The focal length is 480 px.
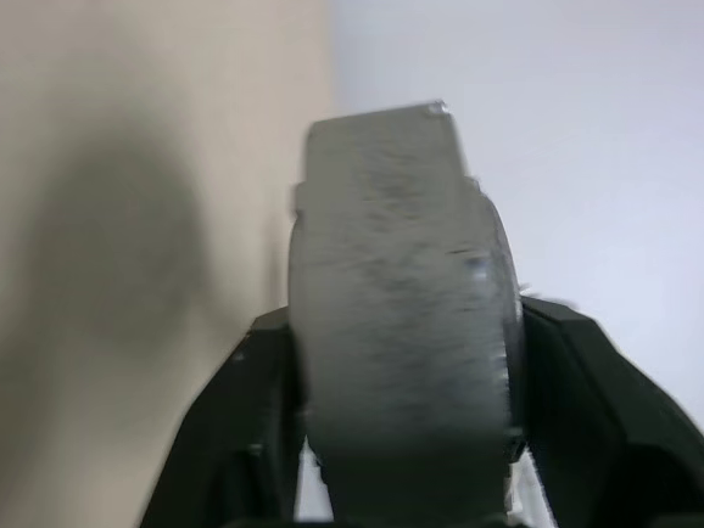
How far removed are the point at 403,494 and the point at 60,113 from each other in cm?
12.8

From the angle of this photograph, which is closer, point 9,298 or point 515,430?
point 515,430

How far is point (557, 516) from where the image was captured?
7.5 cm

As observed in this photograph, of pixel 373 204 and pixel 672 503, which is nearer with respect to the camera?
pixel 672 503

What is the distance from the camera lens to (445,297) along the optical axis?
73 millimetres

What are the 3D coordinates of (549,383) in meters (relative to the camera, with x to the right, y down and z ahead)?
(0.031, 0.019, 0.076)

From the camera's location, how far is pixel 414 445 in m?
0.074

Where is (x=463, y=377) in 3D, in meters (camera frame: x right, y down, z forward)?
(0.016, 0.017, 0.071)

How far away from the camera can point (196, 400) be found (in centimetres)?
7.1

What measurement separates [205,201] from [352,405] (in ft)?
0.470

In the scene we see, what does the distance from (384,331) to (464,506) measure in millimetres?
31

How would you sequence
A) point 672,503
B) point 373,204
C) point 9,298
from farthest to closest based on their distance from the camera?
point 9,298, point 373,204, point 672,503

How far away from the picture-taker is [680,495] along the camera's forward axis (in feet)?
0.201

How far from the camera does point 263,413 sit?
66mm

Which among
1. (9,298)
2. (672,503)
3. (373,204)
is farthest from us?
(9,298)

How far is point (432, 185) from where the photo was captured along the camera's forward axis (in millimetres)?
85

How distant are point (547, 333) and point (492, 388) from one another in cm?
1.4

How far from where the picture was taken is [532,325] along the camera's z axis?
83mm

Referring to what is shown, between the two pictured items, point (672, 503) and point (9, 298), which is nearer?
point (672, 503)

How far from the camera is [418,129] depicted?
0.094 metres

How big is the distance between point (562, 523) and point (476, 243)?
45 millimetres

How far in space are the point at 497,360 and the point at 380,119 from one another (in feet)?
0.174

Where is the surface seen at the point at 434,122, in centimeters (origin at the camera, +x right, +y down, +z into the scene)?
(1.6, -2.8, 9.6)
